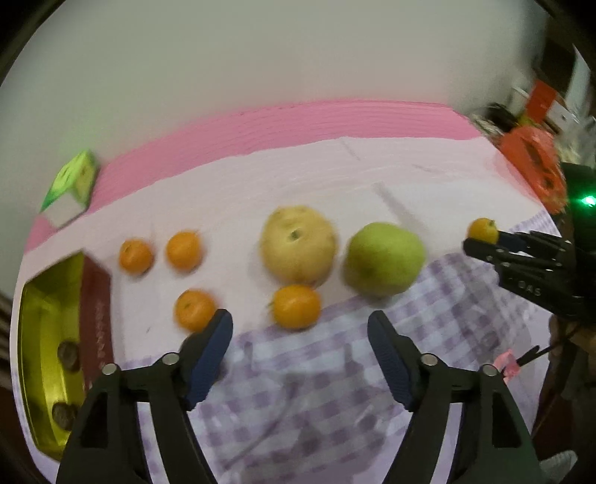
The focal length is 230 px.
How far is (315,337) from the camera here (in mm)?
184

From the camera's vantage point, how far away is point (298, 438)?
0.137 metres

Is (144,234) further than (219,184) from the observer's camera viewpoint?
No

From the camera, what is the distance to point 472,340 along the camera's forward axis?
0.577 feet

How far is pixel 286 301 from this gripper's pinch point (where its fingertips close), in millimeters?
40

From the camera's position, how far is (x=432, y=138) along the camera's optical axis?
379mm

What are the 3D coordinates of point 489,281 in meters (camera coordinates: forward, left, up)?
(0.212, -0.239, -0.036)

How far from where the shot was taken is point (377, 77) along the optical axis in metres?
0.385

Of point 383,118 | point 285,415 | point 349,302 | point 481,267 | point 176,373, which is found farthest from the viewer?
point 383,118

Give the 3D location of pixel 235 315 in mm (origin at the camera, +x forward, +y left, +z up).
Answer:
(191, 56, -56)

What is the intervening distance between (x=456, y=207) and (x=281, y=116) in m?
0.337

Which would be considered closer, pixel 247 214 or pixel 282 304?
pixel 282 304

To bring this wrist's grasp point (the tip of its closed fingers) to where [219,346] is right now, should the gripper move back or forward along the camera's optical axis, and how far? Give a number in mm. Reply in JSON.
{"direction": "back", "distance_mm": 39}

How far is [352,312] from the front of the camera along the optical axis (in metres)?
0.196

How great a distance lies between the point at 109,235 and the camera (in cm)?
23.4

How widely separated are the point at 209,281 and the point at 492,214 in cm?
42.0

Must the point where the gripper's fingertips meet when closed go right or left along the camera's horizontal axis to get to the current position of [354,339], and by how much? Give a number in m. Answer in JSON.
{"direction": "right", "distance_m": 0.048}

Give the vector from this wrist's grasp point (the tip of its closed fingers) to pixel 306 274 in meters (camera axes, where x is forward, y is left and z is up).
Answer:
(0.049, -0.006, 0.017)

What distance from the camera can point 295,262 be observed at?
177 mm

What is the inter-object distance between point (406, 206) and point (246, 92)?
1.142 ft

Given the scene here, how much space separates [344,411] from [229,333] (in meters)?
0.122

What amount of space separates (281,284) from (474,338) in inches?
8.37

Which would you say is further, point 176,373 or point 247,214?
point 247,214

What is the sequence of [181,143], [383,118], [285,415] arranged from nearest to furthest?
[285,415] < [181,143] < [383,118]

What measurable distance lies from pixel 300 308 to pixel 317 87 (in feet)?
1.436

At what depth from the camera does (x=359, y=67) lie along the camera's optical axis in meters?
0.358

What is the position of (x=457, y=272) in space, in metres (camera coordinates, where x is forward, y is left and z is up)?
(0.208, -0.174, -0.022)
